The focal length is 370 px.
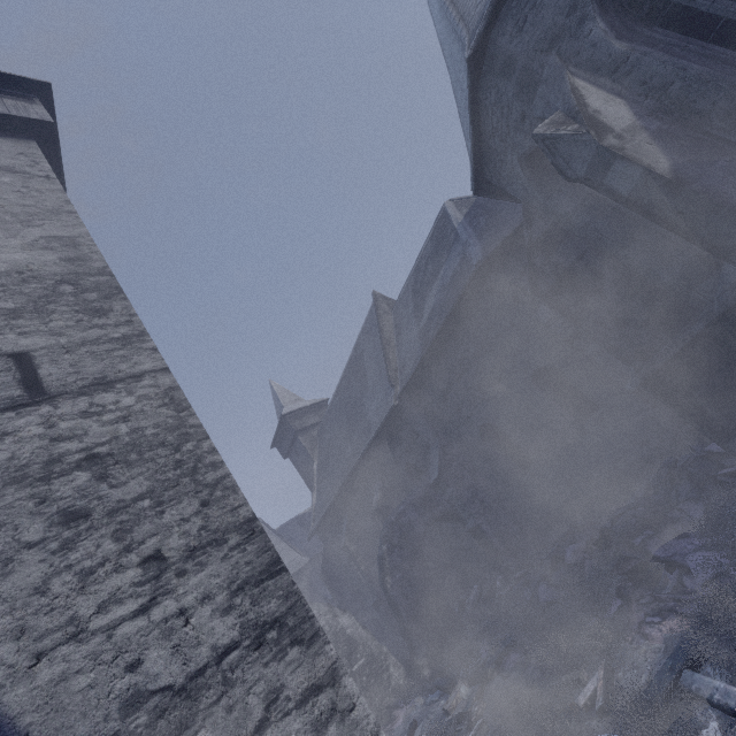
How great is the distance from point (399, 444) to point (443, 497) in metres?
3.27

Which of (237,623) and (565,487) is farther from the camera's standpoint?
(565,487)

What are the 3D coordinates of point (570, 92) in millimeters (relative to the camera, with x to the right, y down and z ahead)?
(2667, -3619, 4836)

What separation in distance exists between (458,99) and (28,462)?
9872 mm

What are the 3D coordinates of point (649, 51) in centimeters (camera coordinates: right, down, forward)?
(351, -396, 460)

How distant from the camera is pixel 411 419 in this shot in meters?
14.8

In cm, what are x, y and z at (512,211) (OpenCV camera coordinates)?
(466, -507, 1188)

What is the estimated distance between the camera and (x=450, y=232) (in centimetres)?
1416

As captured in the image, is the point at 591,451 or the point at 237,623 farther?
the point at 591,451

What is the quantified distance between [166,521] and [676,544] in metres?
7.03

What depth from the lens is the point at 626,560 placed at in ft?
20.5

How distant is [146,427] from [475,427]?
11.0m

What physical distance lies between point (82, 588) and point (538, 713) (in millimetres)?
5395

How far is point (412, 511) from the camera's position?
12906mm

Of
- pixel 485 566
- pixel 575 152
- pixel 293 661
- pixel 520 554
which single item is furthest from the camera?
pixel 485 566

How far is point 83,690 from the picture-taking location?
2.74m

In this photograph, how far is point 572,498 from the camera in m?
11.2

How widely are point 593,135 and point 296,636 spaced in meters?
6.35

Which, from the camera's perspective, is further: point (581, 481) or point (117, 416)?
point (581, 481)

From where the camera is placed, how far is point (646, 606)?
5.33 m

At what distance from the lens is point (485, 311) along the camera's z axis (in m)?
11.7

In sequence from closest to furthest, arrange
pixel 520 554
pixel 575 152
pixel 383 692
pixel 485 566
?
pixel 575 152 < pixel 383 692 < pixel 520 554 < pixel 485 566

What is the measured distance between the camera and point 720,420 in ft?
19.6
